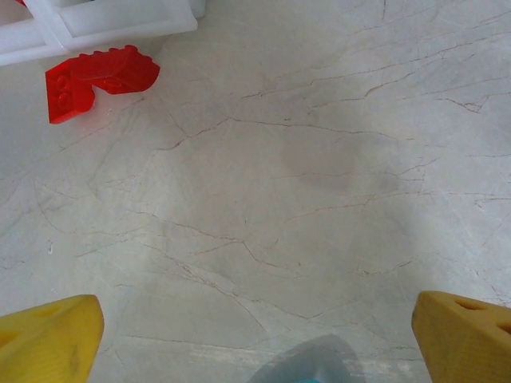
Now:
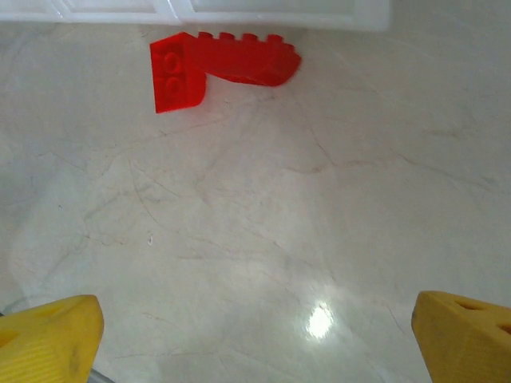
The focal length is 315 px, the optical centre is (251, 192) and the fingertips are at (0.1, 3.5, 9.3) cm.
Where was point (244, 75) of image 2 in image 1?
[109, 75]
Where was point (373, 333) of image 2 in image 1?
[236, 270]
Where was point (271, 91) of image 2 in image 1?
[141, 94]
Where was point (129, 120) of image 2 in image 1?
[34, 144]
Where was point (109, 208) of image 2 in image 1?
[13, 230]
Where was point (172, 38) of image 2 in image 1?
[62, 64]
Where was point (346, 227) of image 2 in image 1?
[203, 184]
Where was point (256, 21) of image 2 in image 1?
[115, 37]
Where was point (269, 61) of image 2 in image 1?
[124, 61]
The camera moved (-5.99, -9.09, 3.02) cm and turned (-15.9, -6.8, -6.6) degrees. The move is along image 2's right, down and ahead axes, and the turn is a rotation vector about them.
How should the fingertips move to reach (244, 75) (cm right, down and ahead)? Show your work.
Match in image 1: (109, 75)
Lens distortion: small
Without the rotation = (109, 75) rotated by (15.9, 6.8, 6.6) degrees = (154, -47)
Disparity in y = -47 - 75 = -122 px
Pixels from centre = -47 - 192 = -239 px
Depth = (focal length * move down - pixels from centre * move ahead) / disparity = (315 * (-9.09) - (-239) * 3.02) / (-122) = (-2863.35 - (-721.78)) / (-122) = -2141.57 / (-122) = 17.6 cm
Right of the camera = (x - centre x) * depth / focal length = (244 - 251) * 17.6 / 315 = -0.4 cm
Down from the camera = (y - centre y) * depth / focal length = (75 - 192) * 17.6 / 315 = -6.5 cm
Offset = (right, down, depth) - fingertips = (-0.4, -6.5, 17.6) - (0.1, 3.5, 9.3) = (-0.5, -10.0, 8.3) cm
Is that point where the fingertips would close? no
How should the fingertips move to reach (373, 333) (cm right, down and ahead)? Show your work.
Match in image 1: (236, 270)
Lens distortion: small
Without the rotation = (236, 270) rotated by (15.9, 6.8, 6.6) degrees = (270, 181)
Disparity in y = 181 - 333 = -152 px
Pixels from centre = 181 - 192 = -11 px
Depth = (focal length * move down - pixels from centre * move ahead) / disparity = (315 * (-9.09) - (-11) * 3.02) / (-152) = (-2863.35 - (-33.22)) / (-152) = -2830.13 / (-152) = 18.6 cm
Right of the camera = (x - centre x) * depth / focal length = (373 - 251) * 18.6 / 315 = 7.2 cm
Down from the camera = (y - centre y) * depth / focal length = (333 - 192) * 18.6 / 315 = 8.3 cm
Offset = (right, down, depth) - fingertips = (7.2, 8.3, 18.6) - (0.1, 3.5, 9.3) = (7.1, 4.8, 9.3) cm
Is that point where the fingertips would close? no
